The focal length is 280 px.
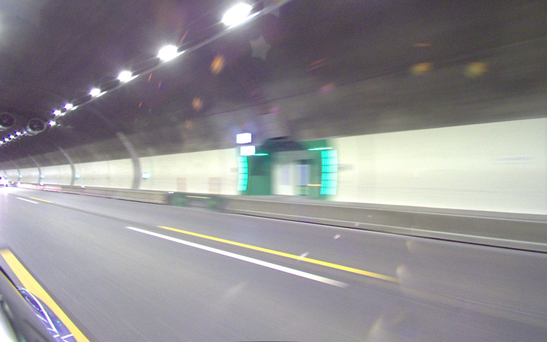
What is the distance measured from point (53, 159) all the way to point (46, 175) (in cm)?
948

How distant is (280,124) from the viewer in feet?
48.4

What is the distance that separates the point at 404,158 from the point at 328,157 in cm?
344

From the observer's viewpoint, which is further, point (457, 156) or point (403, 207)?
point (403, 207)

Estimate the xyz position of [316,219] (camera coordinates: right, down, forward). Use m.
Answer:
(1.33, 1.34, 8.00)

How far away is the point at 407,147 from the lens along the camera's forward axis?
1145 centimetres

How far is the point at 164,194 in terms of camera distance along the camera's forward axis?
23.6m

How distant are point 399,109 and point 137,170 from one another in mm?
24017

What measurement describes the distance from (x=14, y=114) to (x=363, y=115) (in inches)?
1356

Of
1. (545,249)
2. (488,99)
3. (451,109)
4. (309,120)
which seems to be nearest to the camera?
(545,249)

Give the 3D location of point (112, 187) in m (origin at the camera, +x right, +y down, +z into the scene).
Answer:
(-17.04, 1.86, 30.94)

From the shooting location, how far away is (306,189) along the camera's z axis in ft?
53.0

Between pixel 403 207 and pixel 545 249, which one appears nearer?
pixel 545 249

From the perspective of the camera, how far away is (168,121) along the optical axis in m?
20.0

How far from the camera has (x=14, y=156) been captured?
55890 mm

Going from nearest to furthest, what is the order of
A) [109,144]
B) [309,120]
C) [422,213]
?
[422,213]
[309,120]
[109,144]

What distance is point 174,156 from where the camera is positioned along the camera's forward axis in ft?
74.1

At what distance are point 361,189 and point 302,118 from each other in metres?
4.25

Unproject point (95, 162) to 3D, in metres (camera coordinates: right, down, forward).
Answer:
(-20.59, -0.90, 33.59)

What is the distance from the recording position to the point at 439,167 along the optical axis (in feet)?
35.4

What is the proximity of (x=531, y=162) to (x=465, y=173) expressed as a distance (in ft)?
5.92

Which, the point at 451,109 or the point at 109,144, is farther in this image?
the point at 109,144

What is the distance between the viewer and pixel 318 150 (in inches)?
554
